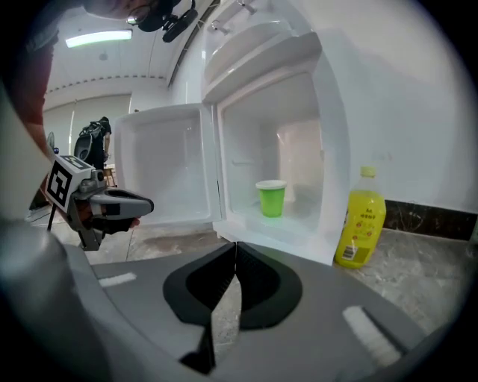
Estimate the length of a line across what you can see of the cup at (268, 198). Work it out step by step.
Physical size ≈ 5.5 cm
Endpoints: (260, 198), (284, 198)
Size in the image = 284 - 260 = 24 px
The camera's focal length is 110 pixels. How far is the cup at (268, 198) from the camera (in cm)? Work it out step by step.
Distance = focal length * physical size / size in the image = 110 * 5.5 / 24 = 25.2 cm
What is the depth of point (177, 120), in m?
0.288
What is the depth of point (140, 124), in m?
0.253
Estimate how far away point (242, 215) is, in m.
0.289
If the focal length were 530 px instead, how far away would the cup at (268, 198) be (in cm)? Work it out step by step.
Distance = focal length * physical size / size in the image = 530 * 5.5 / 24 = 121.5 cm
